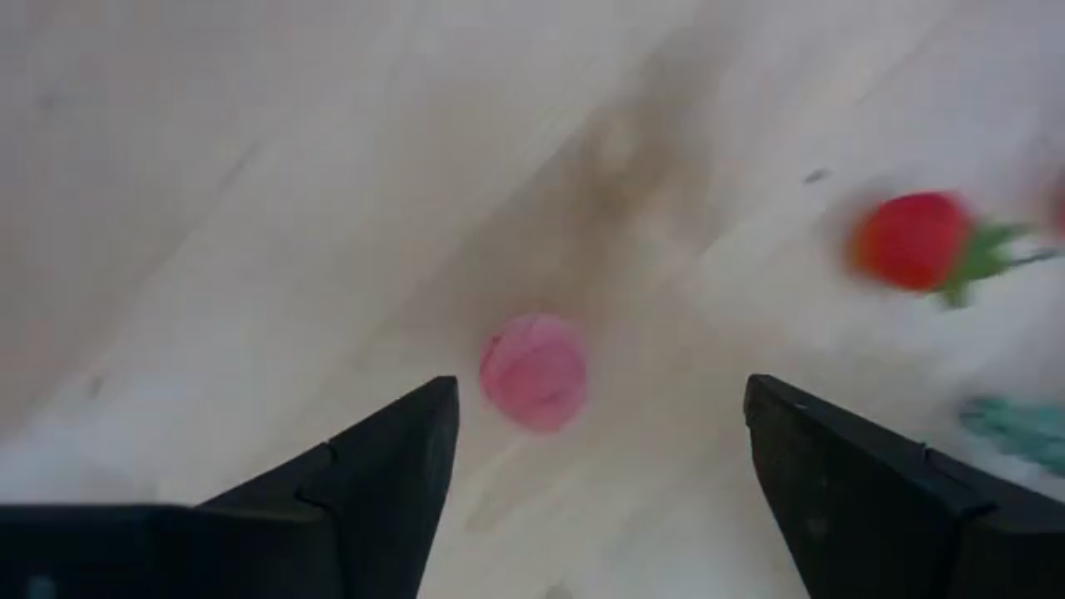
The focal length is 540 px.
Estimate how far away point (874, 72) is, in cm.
13.8
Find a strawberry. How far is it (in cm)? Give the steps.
Position in the image: (926, 248)
Edge pixels: (933, 292), (969, 212)
Size in pixels = √((969 - 933)² + (292 - 212)²) = 88 px
Real size ≈ 2.2 cm
Depth = focal length × real size / size in pixels = 540 × 2.2 / 88 = 13.5 cm
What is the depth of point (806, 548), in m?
0.08
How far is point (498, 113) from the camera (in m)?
0.13
